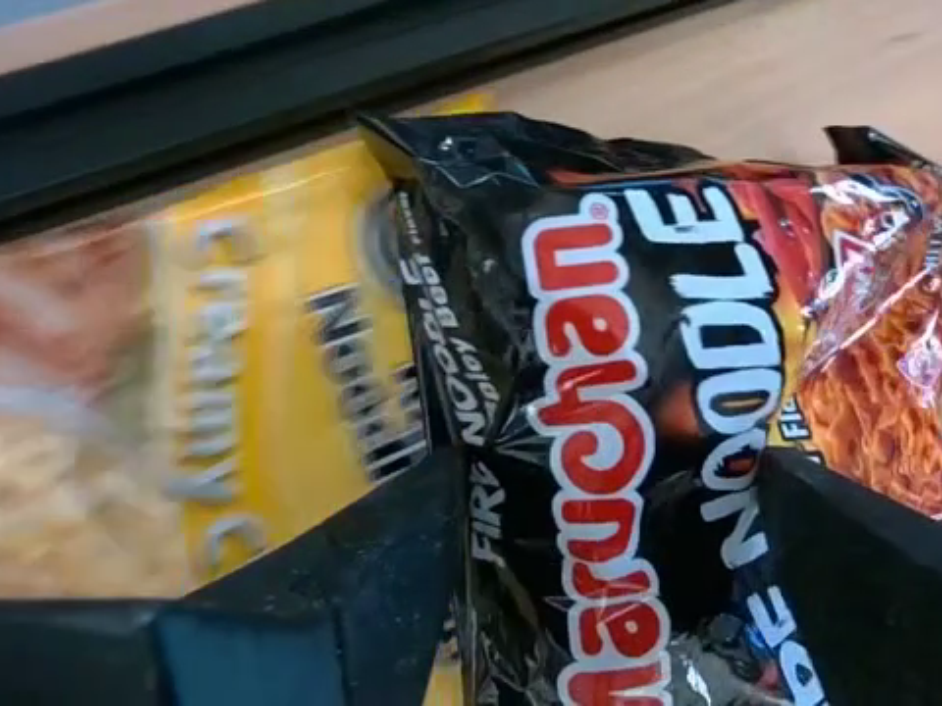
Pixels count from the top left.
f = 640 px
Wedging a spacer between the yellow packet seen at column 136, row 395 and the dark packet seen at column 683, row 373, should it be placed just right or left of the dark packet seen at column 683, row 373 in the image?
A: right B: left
B
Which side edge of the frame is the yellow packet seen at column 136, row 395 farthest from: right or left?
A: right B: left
A
